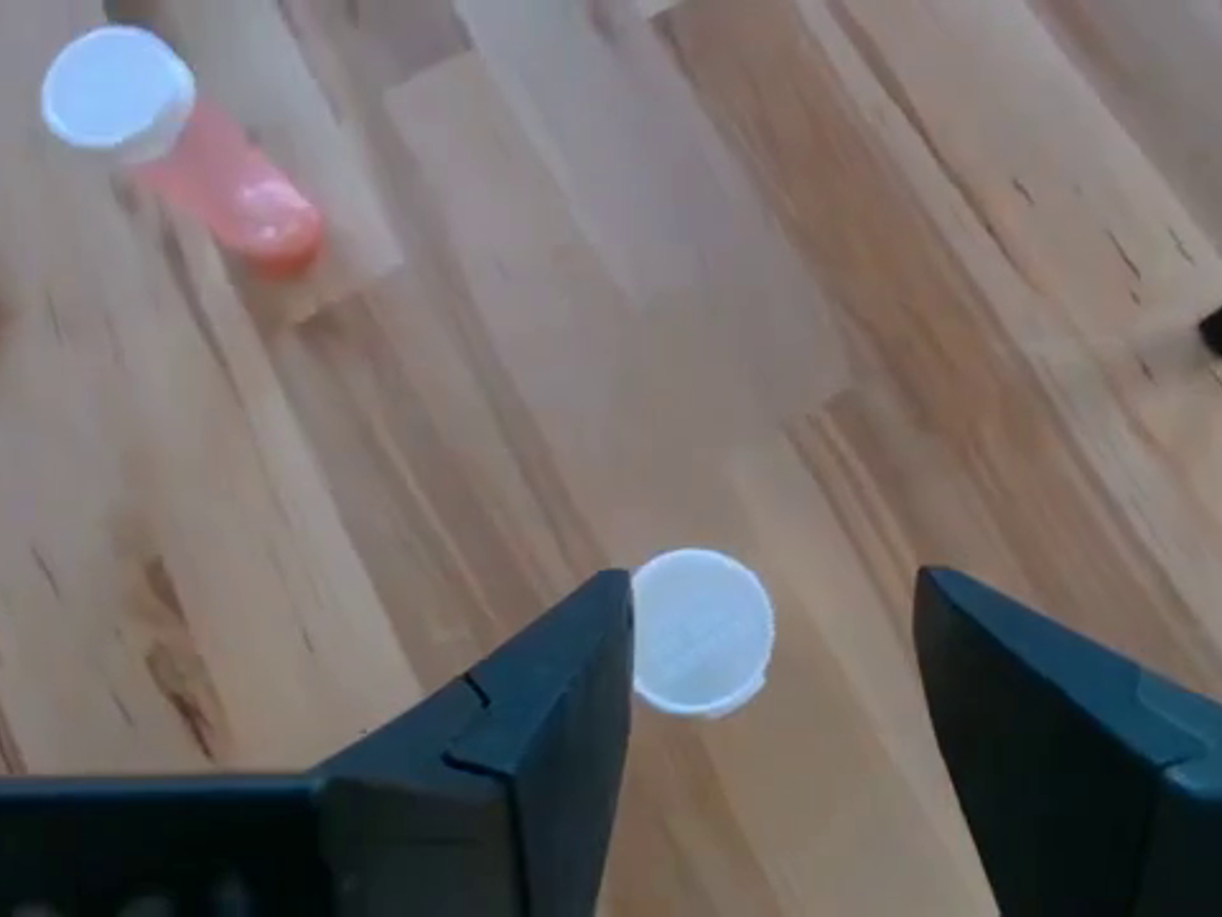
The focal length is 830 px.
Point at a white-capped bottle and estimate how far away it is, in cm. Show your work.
Position in the image: (698, 627)
Endpoints: (703, 548), (703, 717)
Size in pixels = 717 - 548 = 169 px
True size ≈ 2.6 cm
Depth = focal length × true size / size in pixels = 830 × 2.6 / 169 = 12.8 cm
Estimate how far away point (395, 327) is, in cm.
21.0
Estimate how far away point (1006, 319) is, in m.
0.205
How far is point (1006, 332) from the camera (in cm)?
20.5
